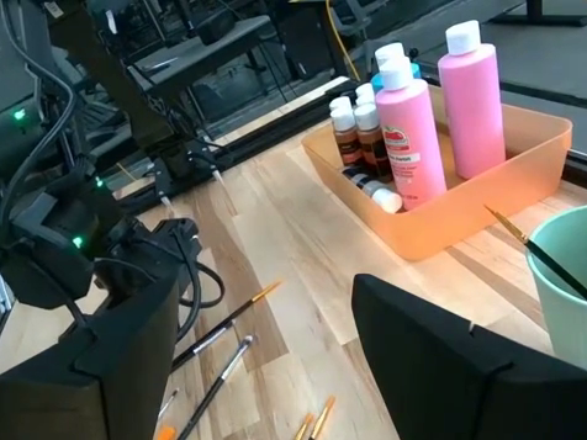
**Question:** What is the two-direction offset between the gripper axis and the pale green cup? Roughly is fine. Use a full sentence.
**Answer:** To face the pale green cup head-on, the hand should translate 16 cm right and 6 cm down.

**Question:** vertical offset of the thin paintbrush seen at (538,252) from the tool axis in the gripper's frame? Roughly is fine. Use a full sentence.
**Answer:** The up/down move of the end effector in its own frame that lines it up with the thin paintbrush seen at (538,252) is 4 cm down.

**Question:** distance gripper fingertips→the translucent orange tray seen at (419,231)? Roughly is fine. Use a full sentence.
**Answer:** The translucent orange tray lies roughly 30 cm from the fingertips.

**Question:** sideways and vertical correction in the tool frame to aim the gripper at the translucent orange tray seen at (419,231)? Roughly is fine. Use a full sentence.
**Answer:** In the end effector's frame, pointing the fingers straight at the translucent orange tray seen at (419,231) calls for a shift of 16 cm right and 8 cm down.

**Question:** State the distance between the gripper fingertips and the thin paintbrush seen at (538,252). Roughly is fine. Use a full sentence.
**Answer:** The Euclidean distance from the gripper fingertips to the thin paintbrush seen at (538,252) is 19 cm.

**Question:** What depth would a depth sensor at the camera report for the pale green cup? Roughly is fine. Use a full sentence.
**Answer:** From where the picture was taken, the pale green cup is about 20 cm away.

